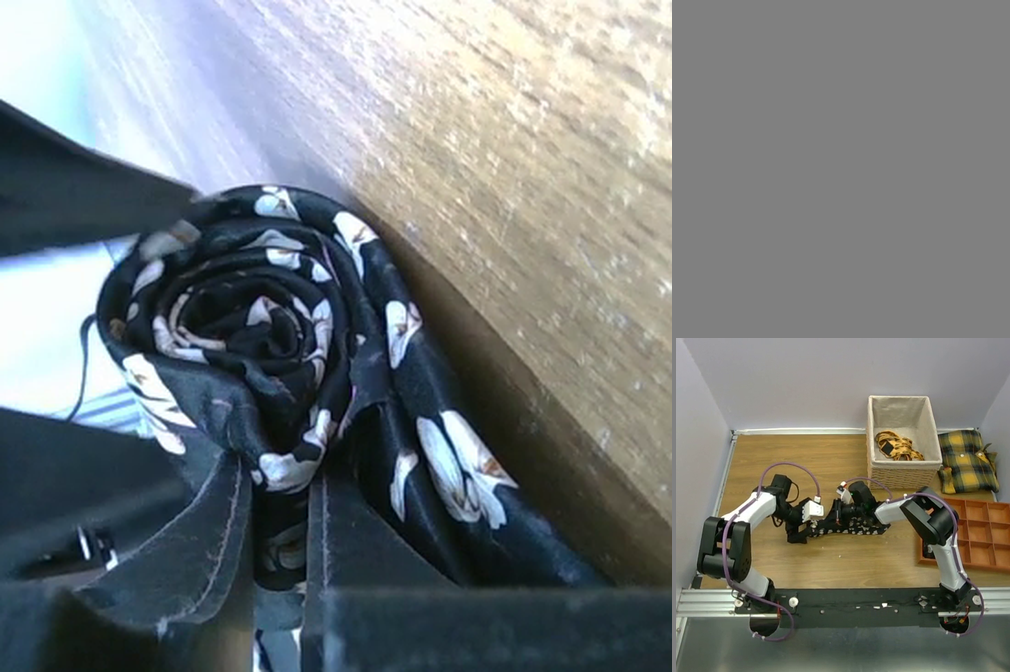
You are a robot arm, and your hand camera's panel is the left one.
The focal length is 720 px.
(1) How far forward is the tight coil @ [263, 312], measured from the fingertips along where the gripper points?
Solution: Roughly 1.8 cm
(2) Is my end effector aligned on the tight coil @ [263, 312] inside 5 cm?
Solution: Yes
